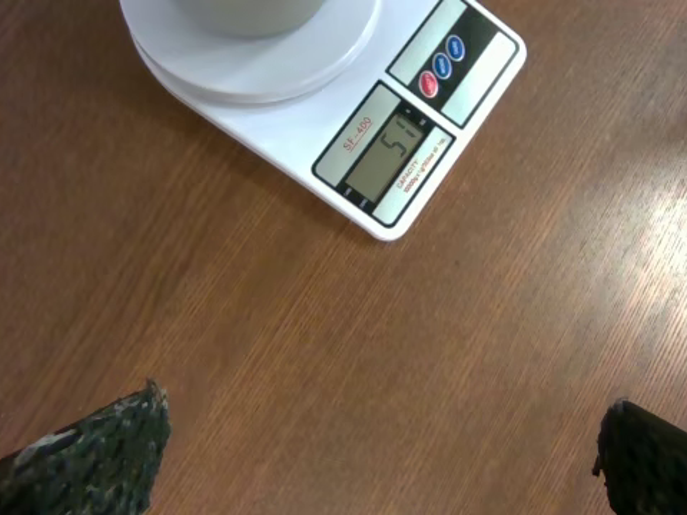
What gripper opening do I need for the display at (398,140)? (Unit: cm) Looks like 2.0 cm.
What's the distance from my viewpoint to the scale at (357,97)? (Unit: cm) Depth: 26.3 cm.
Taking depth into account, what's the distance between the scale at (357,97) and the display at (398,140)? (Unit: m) 0.034 m or so.
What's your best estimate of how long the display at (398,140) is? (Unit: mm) Best guess, 50 mm.
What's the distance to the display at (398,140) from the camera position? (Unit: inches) The depth is 10.4 in.
